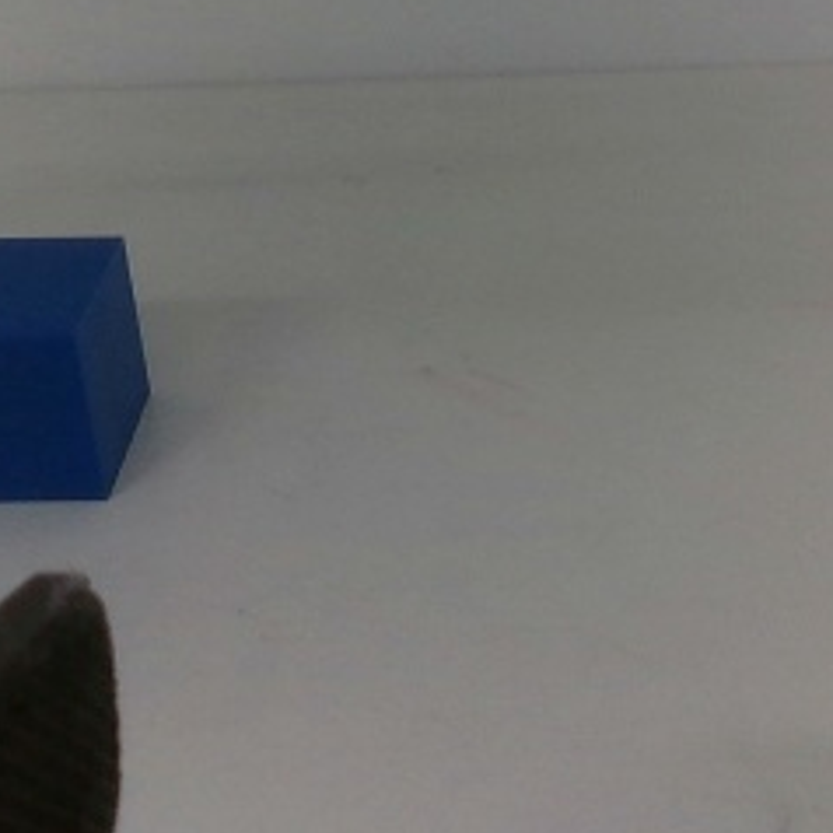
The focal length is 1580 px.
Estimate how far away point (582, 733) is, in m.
0.338
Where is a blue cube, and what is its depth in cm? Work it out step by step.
Location: (12, 372)
Endpoints: (6, 238), (11, 500)
Span in pixels = sqrt((11 - 6)**2 + (500 - 238)**2) = 262 px
Physical span ~ 6.9 cm
Depth = focal length * physical span / span in pixels = 1580 * 6.9 / 262 = 41.6 cm
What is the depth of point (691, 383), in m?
0.448
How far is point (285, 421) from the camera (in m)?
0.440
